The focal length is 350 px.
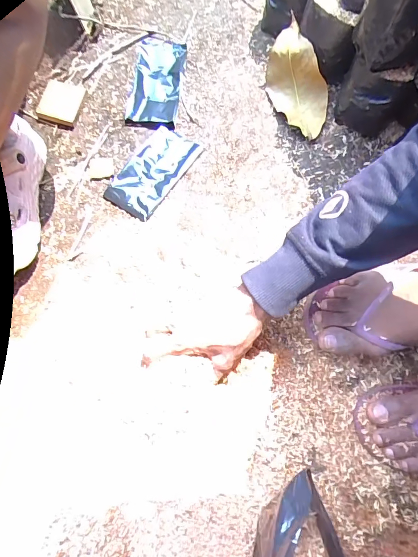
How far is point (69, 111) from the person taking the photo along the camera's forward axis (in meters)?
0.530

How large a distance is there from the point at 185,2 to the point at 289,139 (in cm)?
31.7

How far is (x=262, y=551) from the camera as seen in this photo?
0.979 feet

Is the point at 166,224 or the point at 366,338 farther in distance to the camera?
the point at 166,224

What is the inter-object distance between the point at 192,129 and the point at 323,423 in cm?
45.8

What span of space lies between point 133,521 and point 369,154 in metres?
0.577

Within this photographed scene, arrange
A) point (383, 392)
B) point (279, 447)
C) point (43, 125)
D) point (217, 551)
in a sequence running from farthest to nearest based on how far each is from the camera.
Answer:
point (43, 125), point (383, 392), point (279, 447), point (217, 551)

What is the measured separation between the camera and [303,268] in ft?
1.141

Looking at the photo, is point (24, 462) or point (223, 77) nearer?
point (24, 462)

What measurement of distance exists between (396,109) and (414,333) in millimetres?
320

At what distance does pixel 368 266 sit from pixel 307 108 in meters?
0.329

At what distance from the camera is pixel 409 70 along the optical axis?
0.445 m

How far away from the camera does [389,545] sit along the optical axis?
40.2 cm

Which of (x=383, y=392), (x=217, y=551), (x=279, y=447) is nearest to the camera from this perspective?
(x=217, y=551)

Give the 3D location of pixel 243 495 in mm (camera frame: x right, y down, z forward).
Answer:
(38, 239, 389)

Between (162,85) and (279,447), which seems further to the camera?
(162,85)

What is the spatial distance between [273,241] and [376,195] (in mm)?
193

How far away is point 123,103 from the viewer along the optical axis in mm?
551

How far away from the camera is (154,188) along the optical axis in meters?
0.514

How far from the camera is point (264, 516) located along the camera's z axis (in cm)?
33.5

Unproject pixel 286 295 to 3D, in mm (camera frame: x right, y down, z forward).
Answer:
(79, 18, 359)

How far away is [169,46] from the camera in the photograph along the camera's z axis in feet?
1.910

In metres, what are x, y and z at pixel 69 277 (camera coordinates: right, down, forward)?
(-0.183, -0.002, 0.464)
